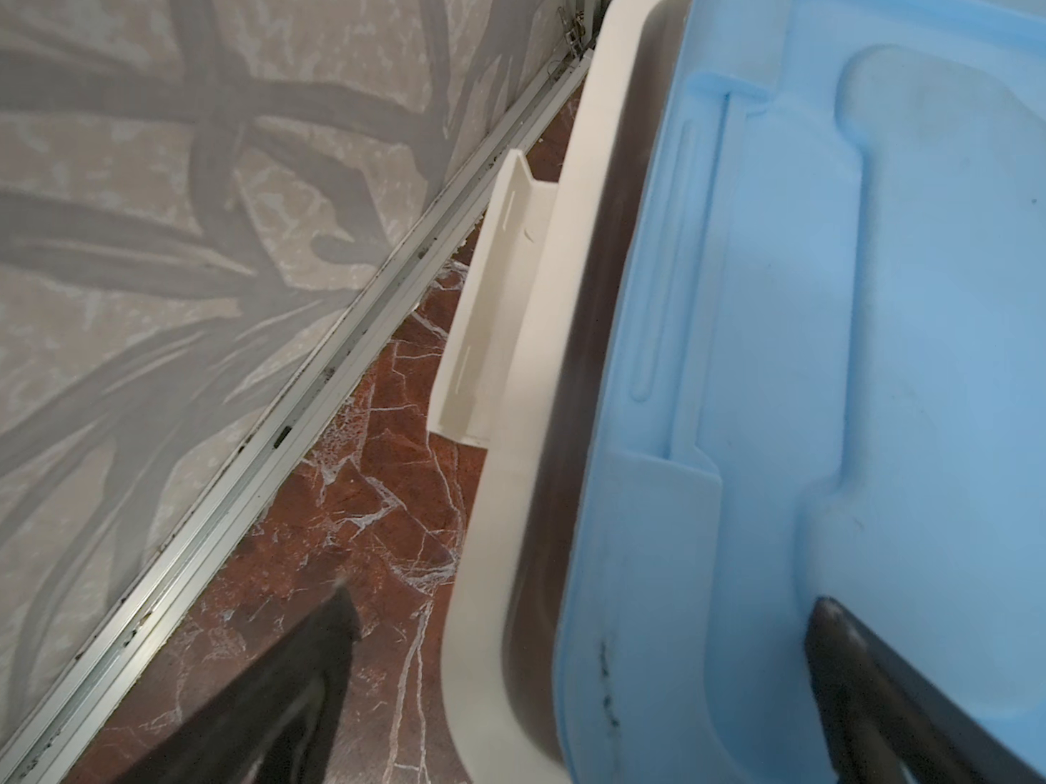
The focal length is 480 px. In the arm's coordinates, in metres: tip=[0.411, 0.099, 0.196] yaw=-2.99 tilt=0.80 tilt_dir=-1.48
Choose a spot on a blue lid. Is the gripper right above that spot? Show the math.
Blue lid: pixel (960, 156)
Going straight down, the gripper lands at: (575, 631)
Offset right in the image: about 0.108 m
Offset up in the image: about 0.108 m
Image right, in the arm's axes = (cos(yaw), sin(yaw)) = (cos(-2.99), sin(-2.99)) = (-0.989, -0.151)
Image up, in the arm's axes = (-sin(yaw), cos(yaw)) = (0.151, -0.989)
Move = offset right * image right + offset up * image up = 0.108 * (-0.989, -0.151) + 0.108 * (0.151, -0.989) = (-0.091, -0.123) m
New position = tip + move = (0.411, 0.099) + (-0.091, -0.123) = (0.320, -0.024) m
Distance to move = sqrt((-0.091)^2 + (-0.123)^2) = 0.153 m
Lined up (within 0.02 m)? 0.153 >= 0.02, so no
